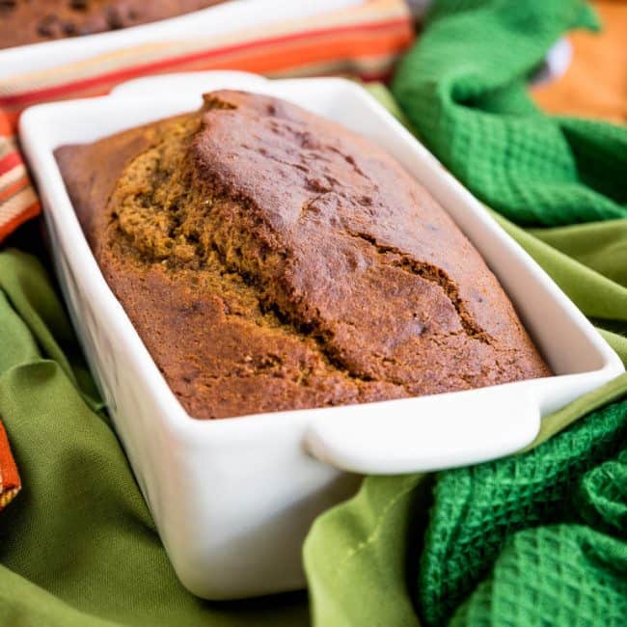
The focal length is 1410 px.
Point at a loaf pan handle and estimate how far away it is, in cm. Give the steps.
Location: (426, 430)
Endpoints: (305, 446), (538, 417)
Size in the image = √((538 − 305)² + (446 − 417)²) = 235 px
True size ≈ 7.1 cm
Depth = focal length × true size / size in the image = 1410 × 7.1 / 235 = 42.6 cm
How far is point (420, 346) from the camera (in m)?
0.47
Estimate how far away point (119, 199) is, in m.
0.54
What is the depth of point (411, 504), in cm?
44.4
